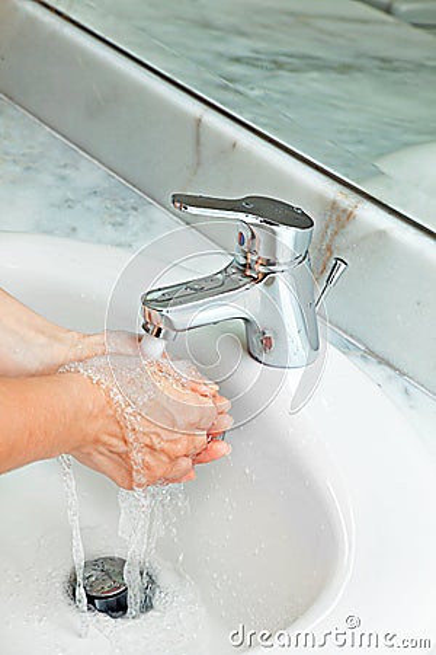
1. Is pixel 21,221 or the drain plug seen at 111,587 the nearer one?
drain plug seen at 111,587
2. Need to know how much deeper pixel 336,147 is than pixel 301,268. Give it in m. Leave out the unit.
0.26
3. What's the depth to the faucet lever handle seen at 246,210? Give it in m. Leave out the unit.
1.20
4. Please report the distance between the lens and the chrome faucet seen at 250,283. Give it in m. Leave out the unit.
1.23
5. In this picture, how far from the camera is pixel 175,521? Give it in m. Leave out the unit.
1.37
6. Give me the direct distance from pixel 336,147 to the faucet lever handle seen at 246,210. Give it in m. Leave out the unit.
0.32
